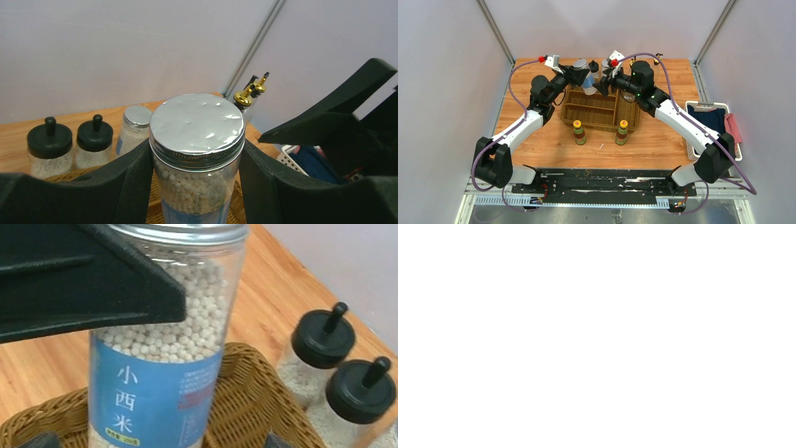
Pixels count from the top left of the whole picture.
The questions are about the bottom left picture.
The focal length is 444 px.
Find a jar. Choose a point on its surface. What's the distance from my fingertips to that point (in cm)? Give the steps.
Where the fingertips would meet: at (157, 445), depth ≈ 14.9 cm
Jar: at (159, 349), depth ≈ 17.1 cm
Ahead = object depth - fingertip depth = 17.1 - 14.9 = 2.2 cm
Right of the fingertips ≈ 0.0 cm
Down from the fingertips ≈ -3.4 cm
Straight-line distance = √(ahead² + right² + down²) = √(2.2² + 0.0² + (-3.4)²) = 4.0 cm
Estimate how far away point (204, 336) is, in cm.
17.3
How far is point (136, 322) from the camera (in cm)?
15.7
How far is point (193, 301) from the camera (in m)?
0.16
